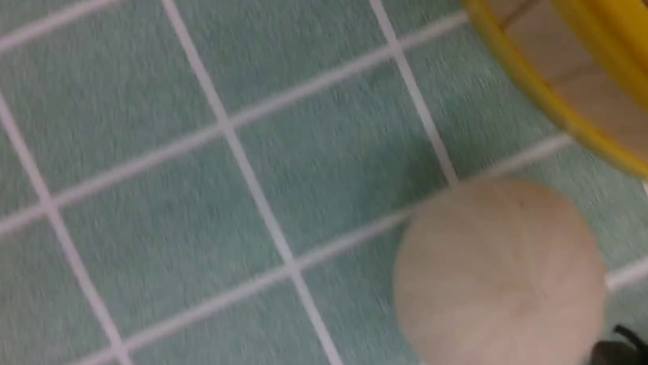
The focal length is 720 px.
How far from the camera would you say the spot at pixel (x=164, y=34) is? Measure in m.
That's 0.189m.

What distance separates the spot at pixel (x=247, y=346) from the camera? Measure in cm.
It's about 18.9cm away.

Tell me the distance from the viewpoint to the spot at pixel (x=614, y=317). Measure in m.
The depth is 0.190m.

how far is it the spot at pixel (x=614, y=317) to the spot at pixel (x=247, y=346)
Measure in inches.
Roughly 3.9in in a straight line.

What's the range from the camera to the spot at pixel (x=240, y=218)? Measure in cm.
18.9cm or so.

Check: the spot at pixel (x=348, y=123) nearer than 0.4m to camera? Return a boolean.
True

